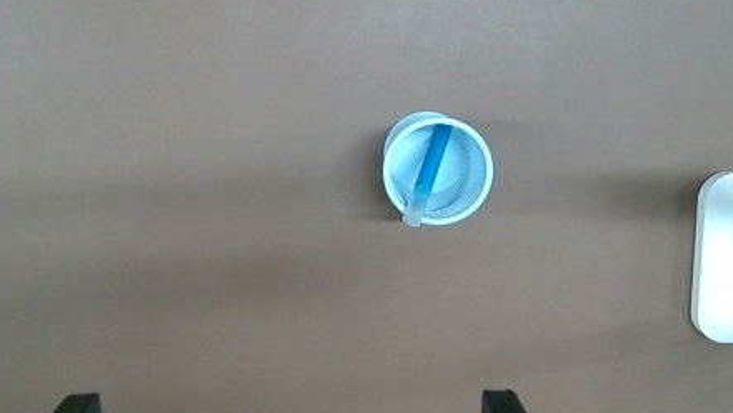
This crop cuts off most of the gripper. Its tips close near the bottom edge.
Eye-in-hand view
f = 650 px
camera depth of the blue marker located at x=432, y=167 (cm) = 59
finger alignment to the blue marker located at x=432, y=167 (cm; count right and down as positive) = (+10, -1)
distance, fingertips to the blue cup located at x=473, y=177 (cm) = 42
